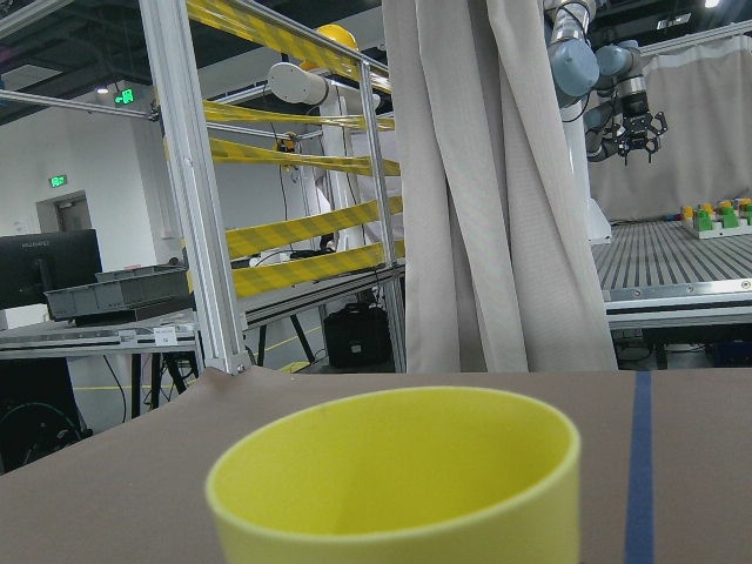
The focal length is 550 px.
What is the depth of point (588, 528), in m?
0.23
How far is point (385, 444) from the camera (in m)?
0.15
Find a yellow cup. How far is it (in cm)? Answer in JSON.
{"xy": [444, 475], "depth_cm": 14.7}
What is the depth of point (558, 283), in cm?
93.1
